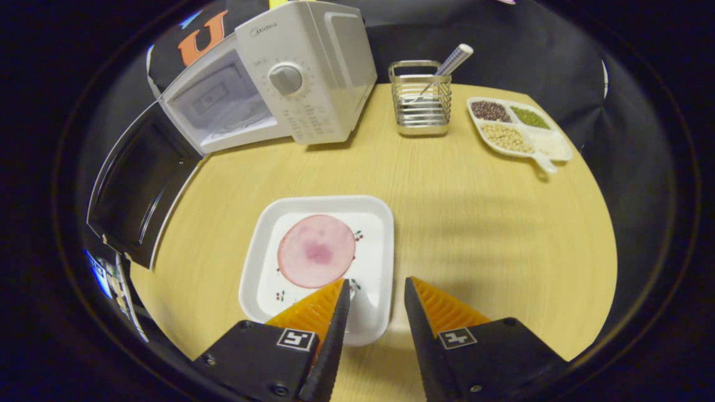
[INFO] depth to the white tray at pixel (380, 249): 17.1 cm
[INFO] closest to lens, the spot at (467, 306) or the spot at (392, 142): the spot at (467, 306)
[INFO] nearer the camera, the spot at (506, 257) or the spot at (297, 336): the spot at (297, 336)
